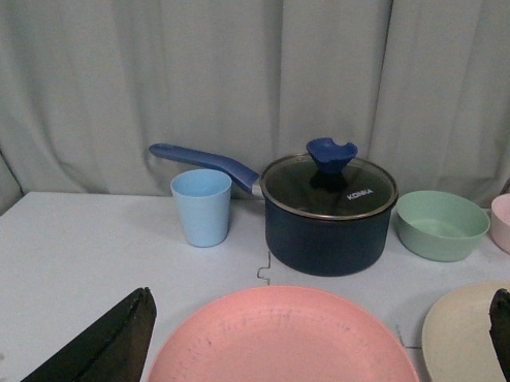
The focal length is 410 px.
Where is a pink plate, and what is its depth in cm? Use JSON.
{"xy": [275, 364], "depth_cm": 38.8}
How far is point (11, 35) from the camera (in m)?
0.50
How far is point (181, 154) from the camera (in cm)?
57.2
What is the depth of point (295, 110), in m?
0.54
